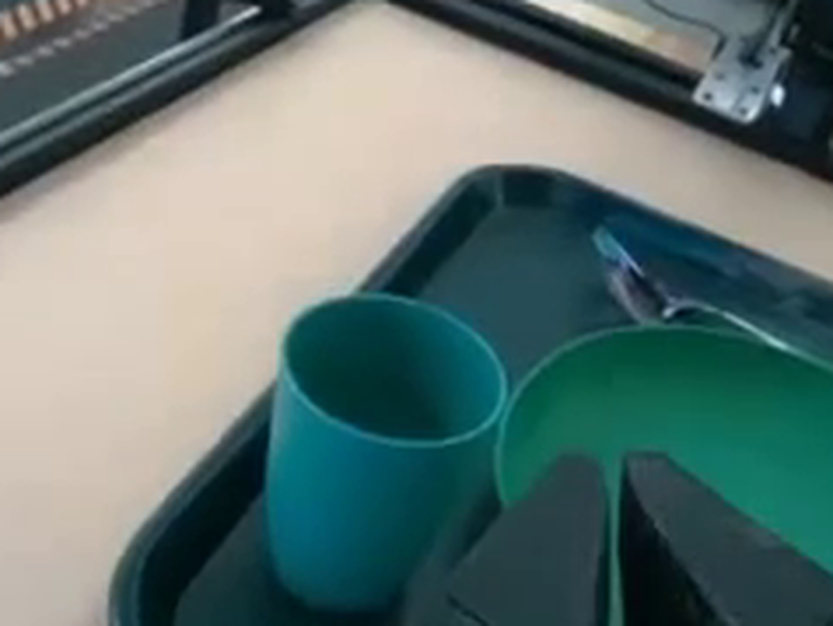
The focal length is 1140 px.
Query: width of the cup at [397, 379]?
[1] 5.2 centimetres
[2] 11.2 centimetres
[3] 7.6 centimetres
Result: 3
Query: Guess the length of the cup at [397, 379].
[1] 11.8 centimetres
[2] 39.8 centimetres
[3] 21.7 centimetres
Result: 1
